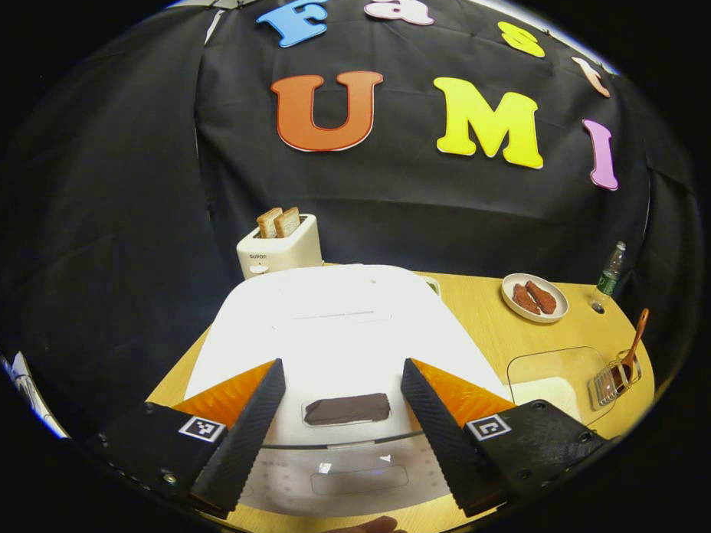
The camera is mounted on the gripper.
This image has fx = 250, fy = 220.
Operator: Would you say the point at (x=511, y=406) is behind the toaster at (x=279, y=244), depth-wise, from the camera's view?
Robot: no
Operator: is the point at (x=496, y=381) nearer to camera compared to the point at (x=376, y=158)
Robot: yes
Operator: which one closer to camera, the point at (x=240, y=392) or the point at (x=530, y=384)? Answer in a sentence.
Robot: The point at (x=240, y=392) is the nearer one.
